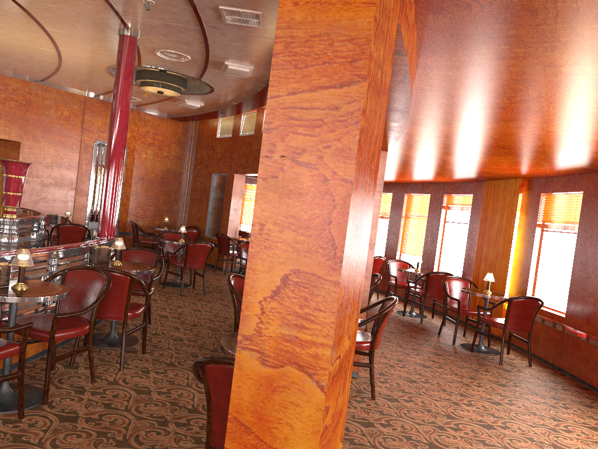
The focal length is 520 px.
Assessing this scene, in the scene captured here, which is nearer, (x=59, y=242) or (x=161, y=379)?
(x=161, y=379)

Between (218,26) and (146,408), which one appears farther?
(218,26)

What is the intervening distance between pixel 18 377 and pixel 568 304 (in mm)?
5468

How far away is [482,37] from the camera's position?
7.21ft

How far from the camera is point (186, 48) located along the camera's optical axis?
626 centimetres

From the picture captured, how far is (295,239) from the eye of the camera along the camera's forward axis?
4.49ft

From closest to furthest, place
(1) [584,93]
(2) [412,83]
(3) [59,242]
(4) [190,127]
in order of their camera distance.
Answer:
(2) [412,83]
(1) [584,93]
(3) [59,242]
(4) [190,127]

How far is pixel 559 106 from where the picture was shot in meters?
3.13

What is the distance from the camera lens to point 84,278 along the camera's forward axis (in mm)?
3878

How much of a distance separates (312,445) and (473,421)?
120 inches

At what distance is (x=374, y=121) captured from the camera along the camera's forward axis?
1.47 m

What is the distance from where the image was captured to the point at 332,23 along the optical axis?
134 cm

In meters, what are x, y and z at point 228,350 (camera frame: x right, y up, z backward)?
(-0.34, -0.57, -2.48)

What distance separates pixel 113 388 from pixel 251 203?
7818 mm

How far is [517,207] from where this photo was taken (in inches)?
286

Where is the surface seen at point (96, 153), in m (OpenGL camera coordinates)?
(-4.13, 1.59, -10.56)

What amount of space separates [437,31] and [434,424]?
2.80 m

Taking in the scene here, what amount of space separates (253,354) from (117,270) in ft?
9.40

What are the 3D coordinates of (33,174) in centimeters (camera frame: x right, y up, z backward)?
(-492, 106, -959)

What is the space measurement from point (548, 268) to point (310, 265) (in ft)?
19.7

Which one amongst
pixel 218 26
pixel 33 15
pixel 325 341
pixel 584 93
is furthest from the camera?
pixel 33 15

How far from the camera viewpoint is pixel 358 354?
4536 mm

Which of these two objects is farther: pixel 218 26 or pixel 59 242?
pixel 59 242
